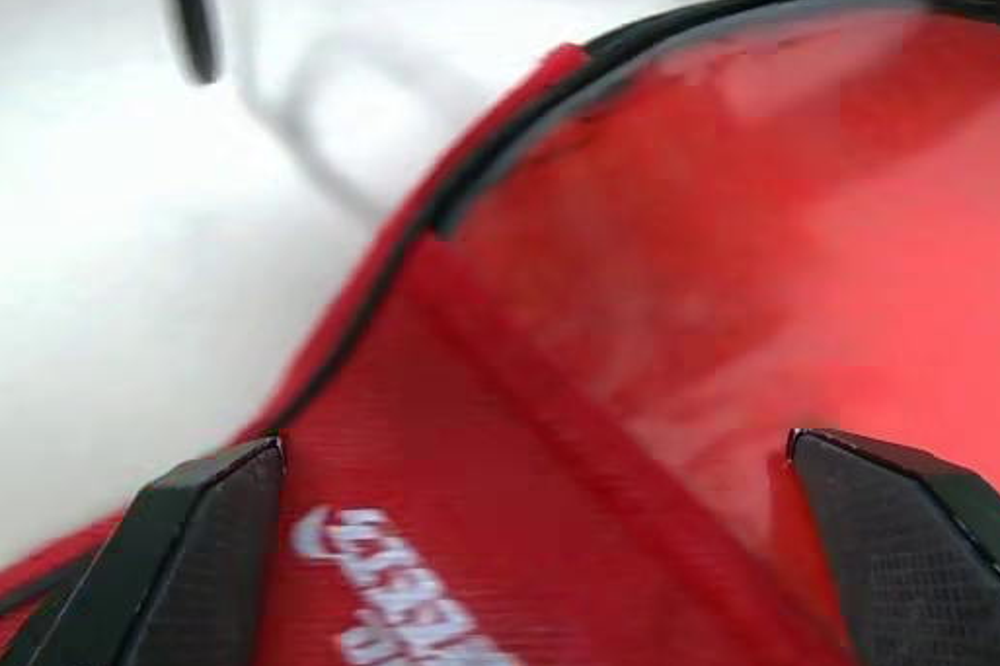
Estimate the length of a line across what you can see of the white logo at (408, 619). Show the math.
Physical size: about 1.5 cm
Opposite edges: (346, 660), (449, 593)
Size in the image = sqrt((449 - 346)^2 + (660 - 593)^2) = 123 px
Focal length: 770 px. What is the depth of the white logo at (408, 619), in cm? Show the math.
Distance from the camera = focal length * physical size / size in the image = 770 * 1.5 / 123 = 9.4 cm
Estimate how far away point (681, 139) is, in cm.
12.7
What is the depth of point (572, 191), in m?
0.120
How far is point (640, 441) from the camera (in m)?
0.101
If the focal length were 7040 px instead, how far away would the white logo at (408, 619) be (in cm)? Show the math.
Distance from the camera = focal length * physical size / size in the image = 7040 * 1.5 / 123 = 85.9 cm
